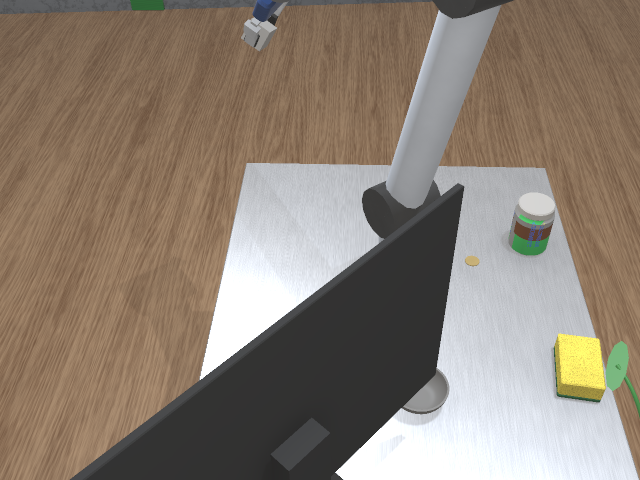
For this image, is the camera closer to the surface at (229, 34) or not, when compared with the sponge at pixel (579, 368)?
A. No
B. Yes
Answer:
A. No
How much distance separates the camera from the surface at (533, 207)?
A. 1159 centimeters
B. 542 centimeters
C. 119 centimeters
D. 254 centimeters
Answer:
C. 119 centimeters
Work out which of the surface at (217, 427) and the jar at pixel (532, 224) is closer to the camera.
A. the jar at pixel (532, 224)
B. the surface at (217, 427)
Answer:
B. the surface at (217, 427)
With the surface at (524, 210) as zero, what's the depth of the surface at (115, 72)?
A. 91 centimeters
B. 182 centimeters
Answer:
B. 182 centimeters
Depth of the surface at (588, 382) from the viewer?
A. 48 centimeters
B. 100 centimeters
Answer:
B. 100 centimeters
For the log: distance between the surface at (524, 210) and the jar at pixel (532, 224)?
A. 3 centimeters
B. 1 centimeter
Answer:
A. 3 centimeters
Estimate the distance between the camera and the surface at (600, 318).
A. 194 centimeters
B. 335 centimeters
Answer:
A. 194 centimeters
